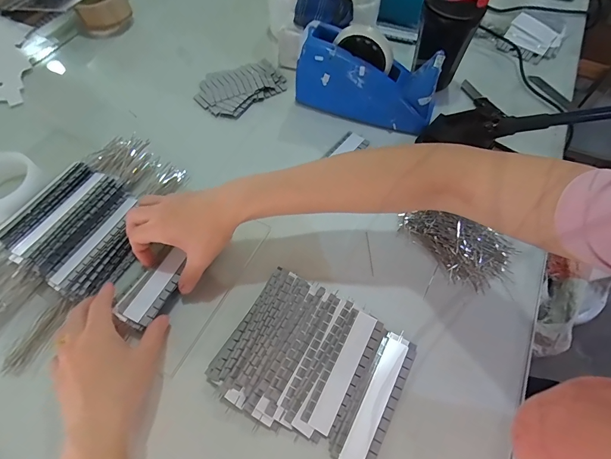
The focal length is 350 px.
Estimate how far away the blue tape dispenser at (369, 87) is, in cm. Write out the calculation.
Endpoints: (296, 62), (434, 96)
Actual size ≈ 20.8 cm
Size in the image = √((434 - 296)² + (96 - 62)²) = 142 px
Distance from the camera = focal length × actual size / size in the image = 350 × 20.8 / 142 = 51.3 cm
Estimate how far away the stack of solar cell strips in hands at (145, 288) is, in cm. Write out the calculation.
Endpoints: (185, 253), (121, 321)
Actual size ≈ 10.3 cm
Size in the image = √((185 - 121)² + (321 - 253)²) = 93 px
Distance from the camera = focal length × actual size / size in the image = 350 × 10.3 / 93 = 38.8 cm
